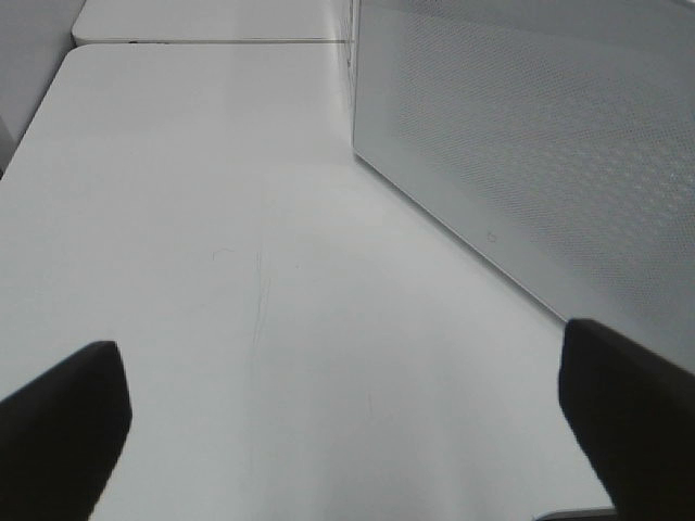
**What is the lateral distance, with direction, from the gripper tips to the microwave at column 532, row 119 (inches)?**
right: 5.0

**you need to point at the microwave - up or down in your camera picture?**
up

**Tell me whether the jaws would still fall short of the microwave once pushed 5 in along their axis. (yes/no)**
yes

